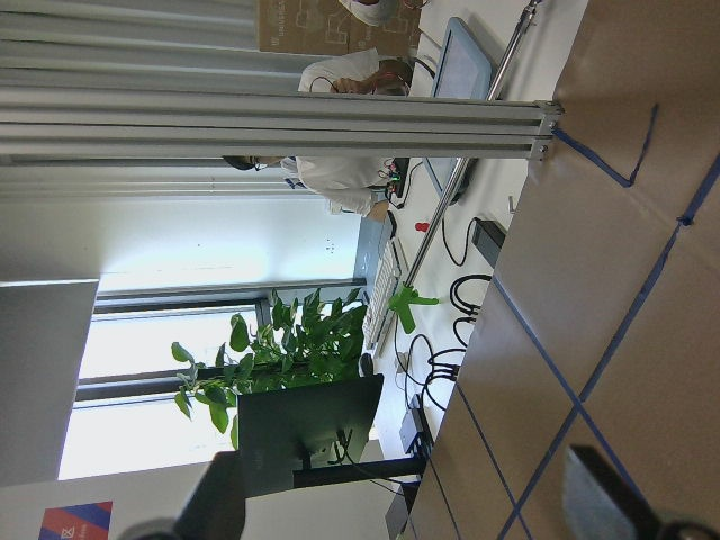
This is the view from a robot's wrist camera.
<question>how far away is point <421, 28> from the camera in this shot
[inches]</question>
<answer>47.1 in</answer>
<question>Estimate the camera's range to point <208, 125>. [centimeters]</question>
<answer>51.5 cm</answer>
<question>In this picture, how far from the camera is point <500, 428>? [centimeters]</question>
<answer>78.9 cm</answer>
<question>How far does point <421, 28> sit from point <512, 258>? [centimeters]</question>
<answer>71.6 cm</answer>
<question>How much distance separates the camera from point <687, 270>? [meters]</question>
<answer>0.455 m</answer>
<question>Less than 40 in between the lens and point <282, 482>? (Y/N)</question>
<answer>N</answer>
